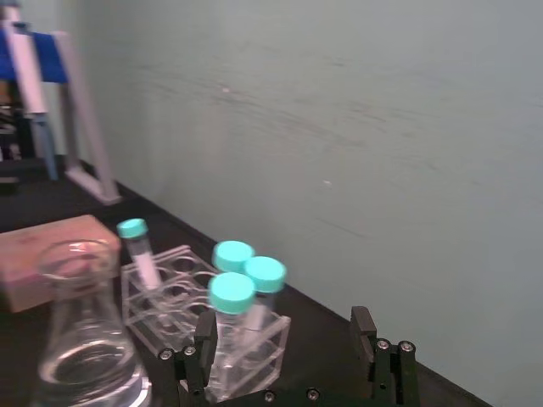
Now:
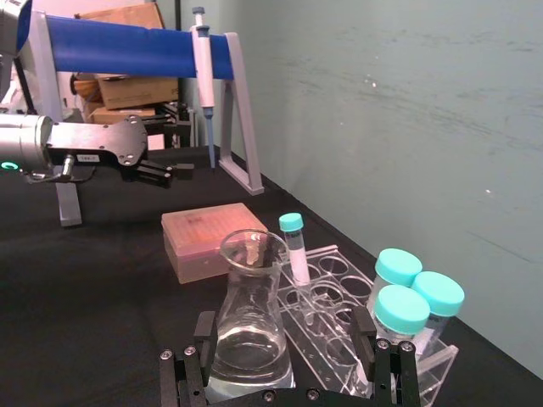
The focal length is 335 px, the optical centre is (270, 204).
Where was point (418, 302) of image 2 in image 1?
[245, 283]
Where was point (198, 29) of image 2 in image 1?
[13, 24]
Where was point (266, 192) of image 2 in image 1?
[124, 201]
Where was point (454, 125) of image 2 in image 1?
[295, 127]
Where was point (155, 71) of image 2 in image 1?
out of view
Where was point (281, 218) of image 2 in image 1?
[119, 225]
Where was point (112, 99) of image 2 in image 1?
out of view
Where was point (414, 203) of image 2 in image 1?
[271, 198]
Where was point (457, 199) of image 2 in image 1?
[305, 191]
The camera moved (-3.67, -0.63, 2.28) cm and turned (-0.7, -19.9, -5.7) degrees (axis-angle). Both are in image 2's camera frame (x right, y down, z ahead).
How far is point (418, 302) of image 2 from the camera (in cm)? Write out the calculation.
Match in image 1: (245, 283)
Lens distortion: small
With the camera's turn undone = (245, 283) rotated by (0.7, 19.9, 5.7) degrees = (355, 284)
Disparity in x = 355 - 418 = -63 px
Pixels from centre = 355 - 270 = 85 px
Depth = (focal length * move right - pixels from centre * move ahead) / disparity = (335 * (-3.67) - 85 * 2.28) / (-63) = (-1229.45 - 193.8) / (-63) = -1423.25 / (-63) = 22.6 cm
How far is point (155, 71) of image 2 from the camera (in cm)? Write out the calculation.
Match in image 1: out of view, so can't triangulate
Estimated depth: about 49.6 cm
